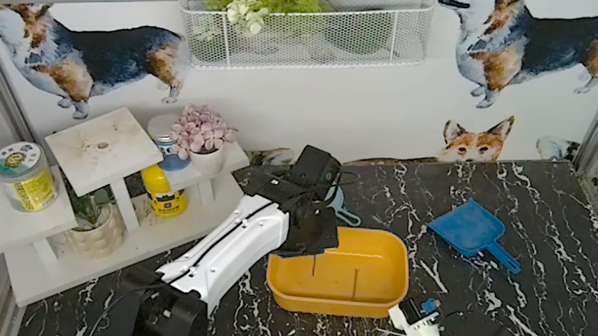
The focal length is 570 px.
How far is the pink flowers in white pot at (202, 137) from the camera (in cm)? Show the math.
Real size ≈ 9.4 cm
Edge pixels: (186, 160), (219, 114)
Apparent size = sqrt((219 - 186)^2 + (160 - 114)^2) = 57 px
Depth = focal length * real size / apparent size = 570 * 9.4 / 57 = 94.0 cm
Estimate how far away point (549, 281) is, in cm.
105.1
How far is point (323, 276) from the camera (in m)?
1.050
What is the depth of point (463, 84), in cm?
112.5
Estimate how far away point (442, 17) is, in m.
0.999
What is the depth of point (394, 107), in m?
1.186
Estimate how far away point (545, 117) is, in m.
1.201
